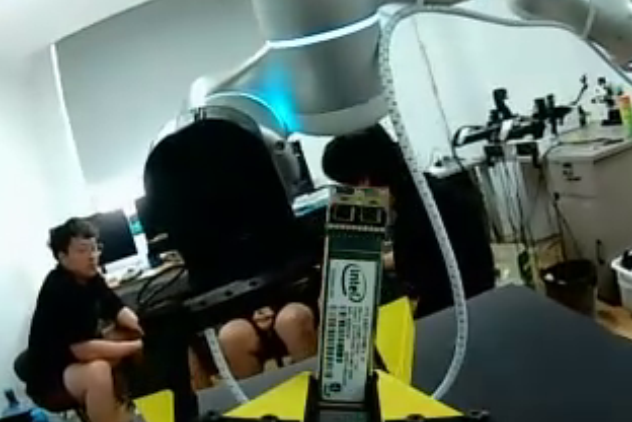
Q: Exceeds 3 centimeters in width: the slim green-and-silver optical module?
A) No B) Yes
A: A
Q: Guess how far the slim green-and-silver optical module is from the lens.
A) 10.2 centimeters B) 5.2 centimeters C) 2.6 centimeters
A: A
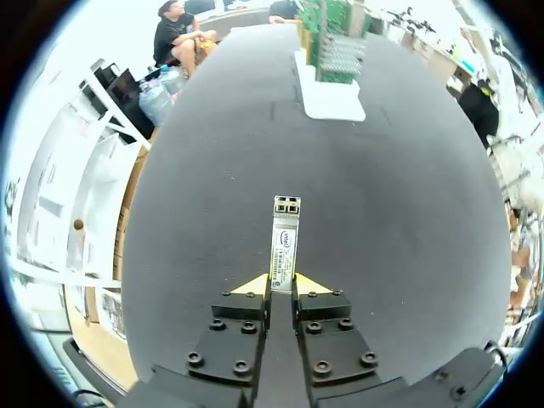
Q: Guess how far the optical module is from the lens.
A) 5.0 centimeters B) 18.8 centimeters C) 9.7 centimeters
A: C
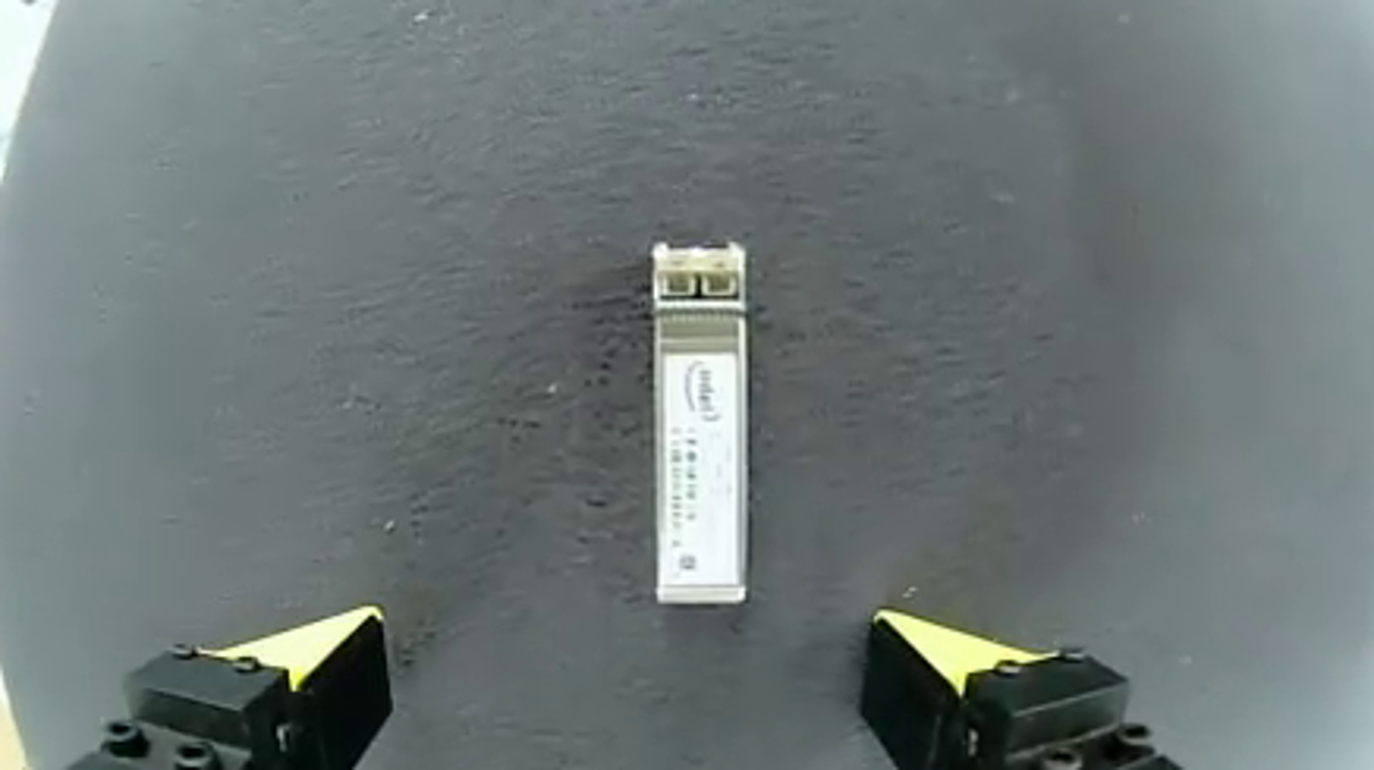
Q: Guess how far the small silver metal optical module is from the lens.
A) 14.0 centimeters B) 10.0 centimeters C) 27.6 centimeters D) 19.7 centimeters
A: B
